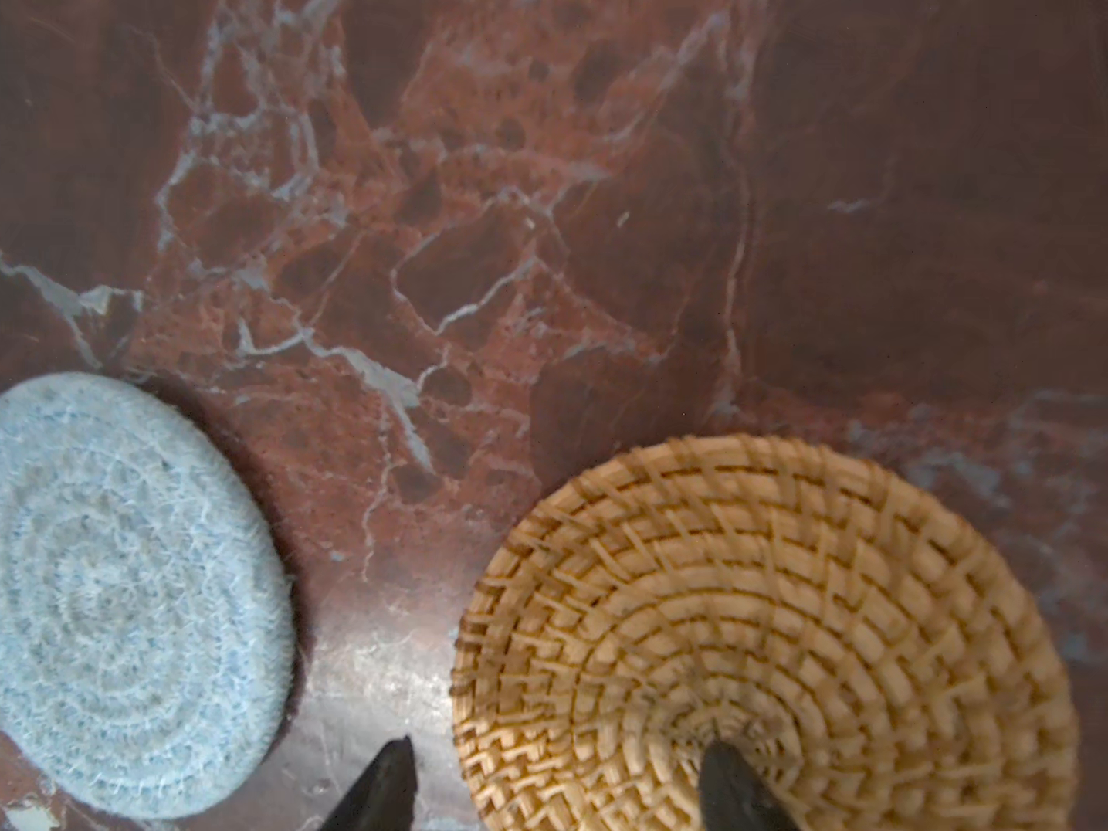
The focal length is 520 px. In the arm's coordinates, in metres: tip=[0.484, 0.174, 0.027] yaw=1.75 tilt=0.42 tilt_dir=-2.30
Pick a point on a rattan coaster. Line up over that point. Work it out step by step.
Rattan coaster: at (790, 625)
Spot straight below the gripper: (555, 735)
Error right in the image ≈ 0.040 m
Error up in the image ≈ 0.026 m
Image right, in the arm's axes = (cos(yaw), sin(yaw)) = (cos(1.75), sin(1.75)) = (-0.178, 0.984)
Image up, in the arm's axes = (-sin(yaw), cos(yaw)) = (-0.984, -0.178)
Move = error right * image right + error up * image up = 0.040 * (-0.178, 0.984) + 0.026 * (-0.984, -0.178) = (-0.033, 0.035) m
New position = tip + move = (0.484, 0.174) + (-0.033, 0.035) = (0.451, 0.209) m
Distance to move = sqrt((-0.033)^2 + 0.035^2) = 0.048 m
Lined up before moving (within 0.02 m)? 0.048 >= 0.02, so no
